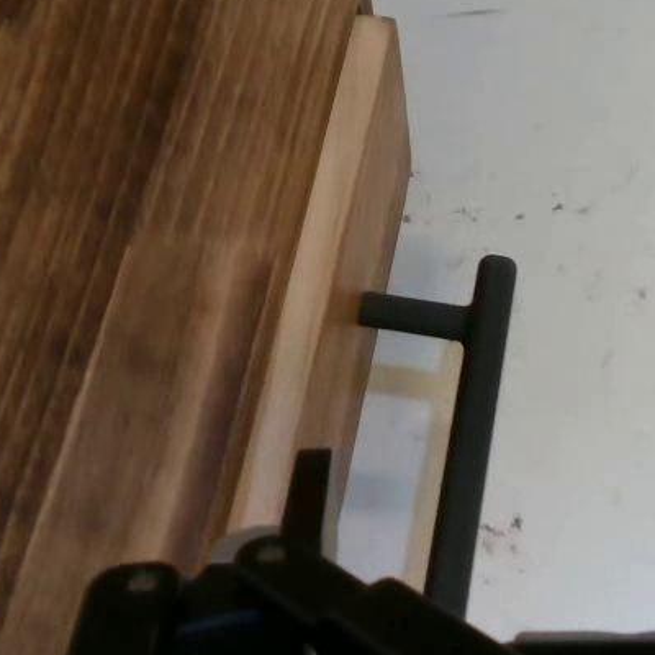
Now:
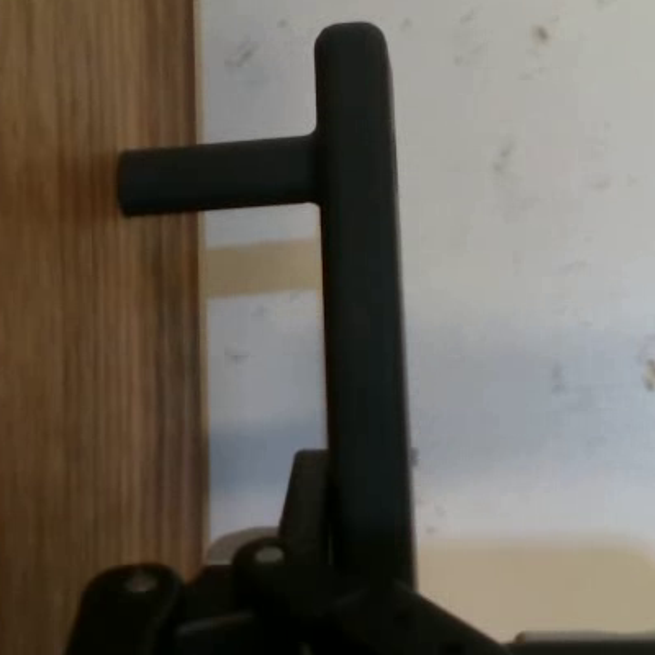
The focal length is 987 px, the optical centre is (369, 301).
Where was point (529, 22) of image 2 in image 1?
[635, 285]
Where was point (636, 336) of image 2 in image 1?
out of view
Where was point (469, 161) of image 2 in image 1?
[585, 356]
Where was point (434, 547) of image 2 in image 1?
[521, 585]
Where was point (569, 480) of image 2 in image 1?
[613, 562]
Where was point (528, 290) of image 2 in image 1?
[608, 441]
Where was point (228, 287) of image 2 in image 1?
[420, 397]
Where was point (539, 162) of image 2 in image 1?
[628, 367]
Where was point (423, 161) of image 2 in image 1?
[557, 350]
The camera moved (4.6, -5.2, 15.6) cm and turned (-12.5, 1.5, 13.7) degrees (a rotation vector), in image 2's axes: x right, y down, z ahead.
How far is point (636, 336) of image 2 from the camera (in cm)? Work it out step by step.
In image 1: out of view, so can't triangulate
Depth by eye: about 24.4 cm
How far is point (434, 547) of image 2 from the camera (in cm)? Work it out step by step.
In image 1: (521, 585)
Lens distortion: small
With the camera's turn undone = (521, 585) rotated by (12.5, -1.5, -13.7) degrees = (526, 325)
Parallax in y = 325 - 547 = -222 px
Pixels from centre = 325 - 301 = 24 px
Depth = (focal length * move down - pixels from centre * move ahead) / parallax = (987 * (-5.2) - 24 * 15.6) / (-222) = (-5132.4 - 374.4) / (-222) = -5506.8 / (-222) = 24.8 cm
